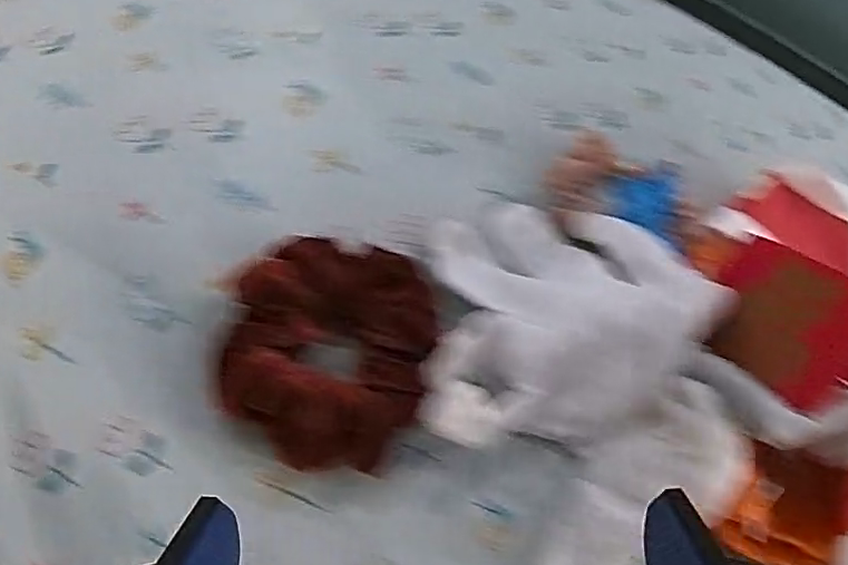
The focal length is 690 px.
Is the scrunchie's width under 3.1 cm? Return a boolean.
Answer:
False
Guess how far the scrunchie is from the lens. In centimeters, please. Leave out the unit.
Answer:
22.6
